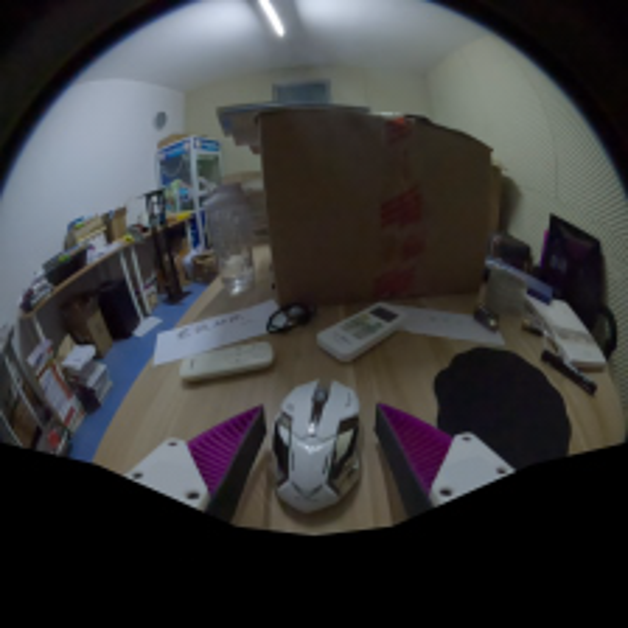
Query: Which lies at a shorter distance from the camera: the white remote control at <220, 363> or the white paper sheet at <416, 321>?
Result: The nearer one is the white remote control.
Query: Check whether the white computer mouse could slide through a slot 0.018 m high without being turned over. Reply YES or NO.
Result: NO
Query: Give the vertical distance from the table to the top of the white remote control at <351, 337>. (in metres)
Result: Its top is 0.019 m up.
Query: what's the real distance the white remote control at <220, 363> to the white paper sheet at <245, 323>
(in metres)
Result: Roughly 0.107 m in a straight line.
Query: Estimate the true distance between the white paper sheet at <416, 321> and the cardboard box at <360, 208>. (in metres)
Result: That's roughly 0.186 m.
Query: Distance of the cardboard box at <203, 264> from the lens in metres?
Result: 2.332 m or so.
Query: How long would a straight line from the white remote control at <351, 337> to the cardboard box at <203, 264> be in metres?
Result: Around 2.422 m, point to point.
